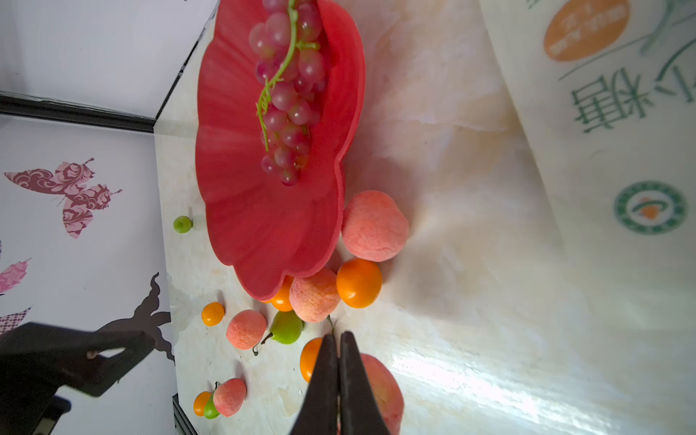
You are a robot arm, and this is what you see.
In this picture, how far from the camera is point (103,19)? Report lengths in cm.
40.1
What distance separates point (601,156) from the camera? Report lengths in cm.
9.3
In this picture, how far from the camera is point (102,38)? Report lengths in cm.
43.4
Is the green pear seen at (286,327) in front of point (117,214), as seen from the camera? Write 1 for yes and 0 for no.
1
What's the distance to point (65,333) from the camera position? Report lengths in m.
0.150
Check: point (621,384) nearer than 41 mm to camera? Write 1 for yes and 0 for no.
0
